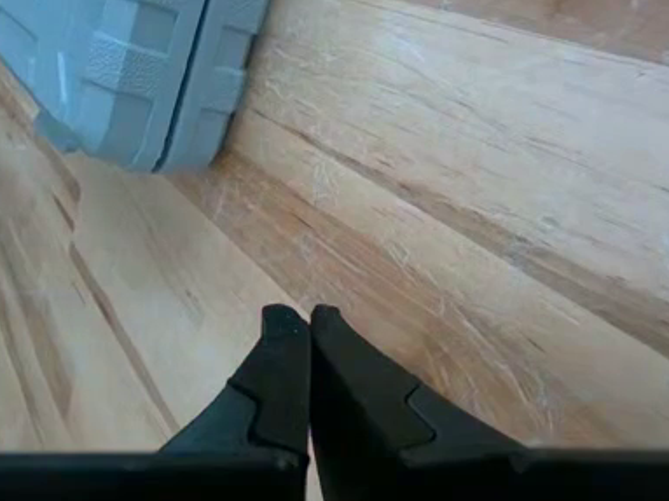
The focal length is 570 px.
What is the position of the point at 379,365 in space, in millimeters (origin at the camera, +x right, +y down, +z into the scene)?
(6, 16, 81)

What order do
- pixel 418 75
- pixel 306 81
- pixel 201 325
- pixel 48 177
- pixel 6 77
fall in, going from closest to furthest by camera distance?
pixel 418 75 → pixel 306 81 → pixel 201 325 → pixel 48 177 → pixel 6 77

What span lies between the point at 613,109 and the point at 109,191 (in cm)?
23.0

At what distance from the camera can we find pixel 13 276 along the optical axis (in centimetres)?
39.9

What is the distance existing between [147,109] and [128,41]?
0.071 ft

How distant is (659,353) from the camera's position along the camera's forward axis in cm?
10.3

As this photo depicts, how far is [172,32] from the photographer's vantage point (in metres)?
0.165

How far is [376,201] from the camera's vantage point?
0.149 m

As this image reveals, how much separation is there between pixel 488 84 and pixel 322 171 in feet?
0.175

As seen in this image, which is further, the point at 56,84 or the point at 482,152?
the point at 56,84

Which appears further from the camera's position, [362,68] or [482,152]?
[362,68]

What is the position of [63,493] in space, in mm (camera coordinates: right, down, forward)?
(-16, 14, 32)

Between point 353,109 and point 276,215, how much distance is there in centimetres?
4.2

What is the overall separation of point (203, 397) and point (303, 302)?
68 millimetres

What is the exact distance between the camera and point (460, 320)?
0.131 meters

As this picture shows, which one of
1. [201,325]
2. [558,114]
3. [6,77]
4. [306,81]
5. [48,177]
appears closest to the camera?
[558,114]

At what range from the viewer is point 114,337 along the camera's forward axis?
264 millimetres

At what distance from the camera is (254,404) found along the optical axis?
0.067 metres

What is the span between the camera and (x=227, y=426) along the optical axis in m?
0.062

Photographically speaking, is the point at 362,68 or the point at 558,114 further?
the point at 362,68

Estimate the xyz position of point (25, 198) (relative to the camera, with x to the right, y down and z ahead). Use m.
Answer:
(-0.222, -0.038, 0.380)

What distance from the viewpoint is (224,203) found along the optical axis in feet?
0.650

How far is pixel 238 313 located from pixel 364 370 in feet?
0.385
